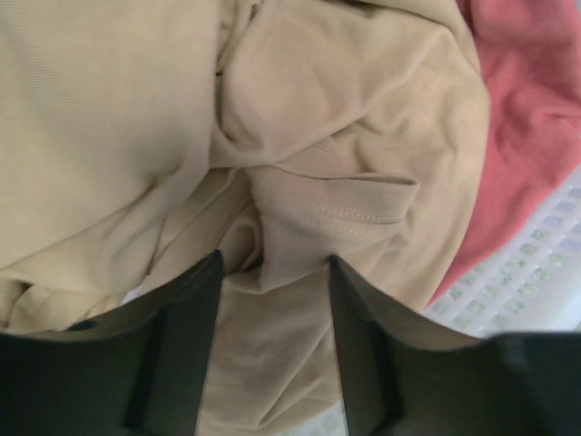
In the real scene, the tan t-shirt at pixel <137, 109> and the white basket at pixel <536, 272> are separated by 190 mm, point to point.
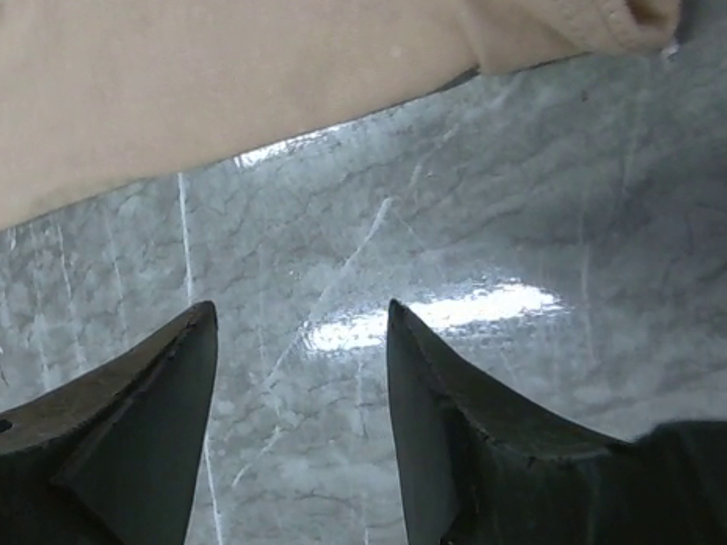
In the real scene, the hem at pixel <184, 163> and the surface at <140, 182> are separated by 26 mm, point to point.
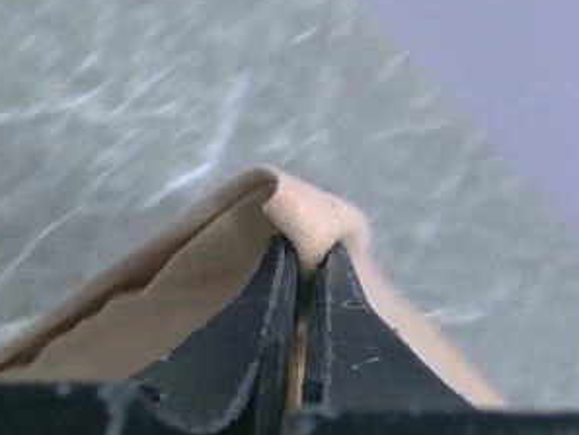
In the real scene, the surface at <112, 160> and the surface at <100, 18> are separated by 104 mm, point to point.
